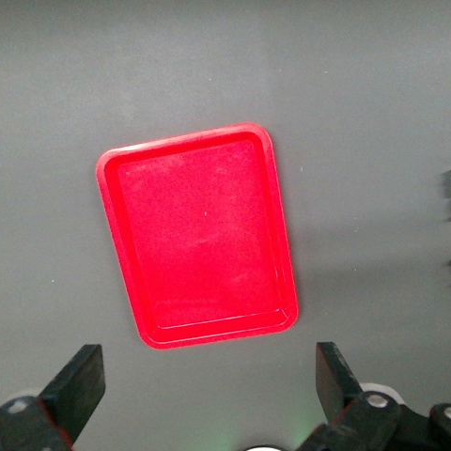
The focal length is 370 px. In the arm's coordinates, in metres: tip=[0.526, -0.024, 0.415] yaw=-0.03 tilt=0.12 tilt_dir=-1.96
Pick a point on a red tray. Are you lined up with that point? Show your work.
Red tray: pixel (192, 201)
Going straight down, the gripper lands at: (238, 216)
Offset right in the image: about -0.073 m
Offset up in the image: about 0.025 m
Image right, in the arm's axes = (cos(yaw), sin(yaw)) = (cos(-0.03), sin(-0.03)) = (1.000, -0.030)
Image up, in the arm's axes = (-sin(yaw), cos(yaw)) = (0.030, 1.000)
Move = offset right * image right + offset up * image up = -0.073 * (1.000, -0.030) + 0.025 * (0.030, 1.000) = (-0.072, 0.027) m
New position = tip + move = (0.526, -0.024) + (-0.072, 0.027) = (0.454, 0.003) m
Distance to move = sqrt((-0.072)^2 + 0.027^2) = 0.077 m
Lined up (within 0.02 m)? 0.077 >= 0.02, so no
